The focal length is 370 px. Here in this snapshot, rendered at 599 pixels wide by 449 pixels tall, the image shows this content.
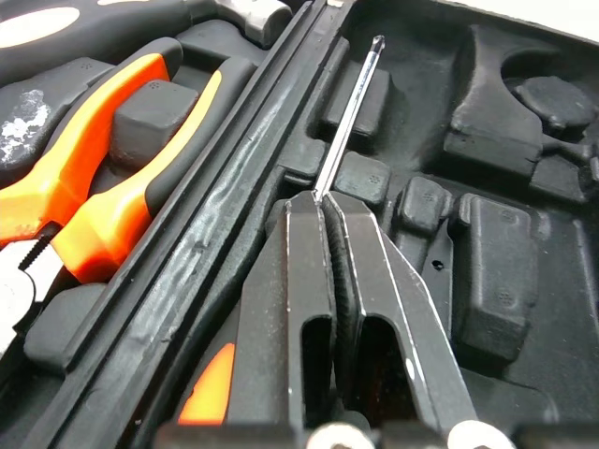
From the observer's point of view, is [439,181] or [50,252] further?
[439,181]

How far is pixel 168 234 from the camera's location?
0.316ft

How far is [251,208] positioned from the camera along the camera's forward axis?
108mm

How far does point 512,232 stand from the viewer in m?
0.114

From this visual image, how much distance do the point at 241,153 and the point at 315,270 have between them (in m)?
0.063

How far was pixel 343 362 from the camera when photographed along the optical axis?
0.064 metres

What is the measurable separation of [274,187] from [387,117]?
0.072 meters

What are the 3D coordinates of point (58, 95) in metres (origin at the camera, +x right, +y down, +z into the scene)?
(-0.083, -0.044, 0.124)

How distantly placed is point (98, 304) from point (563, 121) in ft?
0.616

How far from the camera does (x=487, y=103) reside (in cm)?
14.7

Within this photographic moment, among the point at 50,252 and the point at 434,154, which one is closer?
the point at 50,252

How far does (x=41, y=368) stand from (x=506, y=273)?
0.126 meters

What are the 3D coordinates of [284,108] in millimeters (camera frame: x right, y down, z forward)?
(-6, -40, 127)

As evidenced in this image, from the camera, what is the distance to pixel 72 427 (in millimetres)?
75

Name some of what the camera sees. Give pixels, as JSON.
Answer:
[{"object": "thin screwdriver", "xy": [351, 113]}]

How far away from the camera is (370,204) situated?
117mm

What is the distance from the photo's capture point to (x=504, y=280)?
0.105 metres
